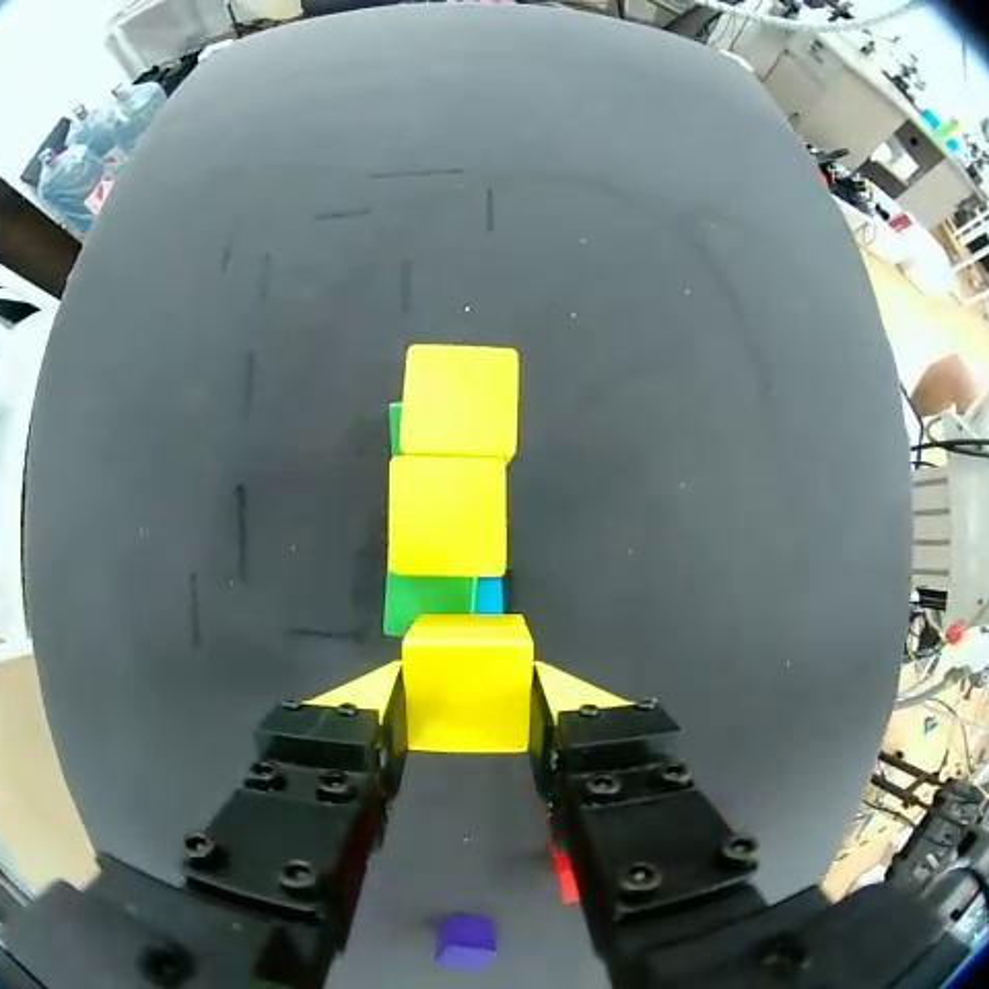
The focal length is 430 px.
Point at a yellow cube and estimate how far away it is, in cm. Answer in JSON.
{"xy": [462, 390], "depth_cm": 11.3}
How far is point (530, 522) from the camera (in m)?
0.198
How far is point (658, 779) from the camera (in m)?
0.056
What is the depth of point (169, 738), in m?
0.186
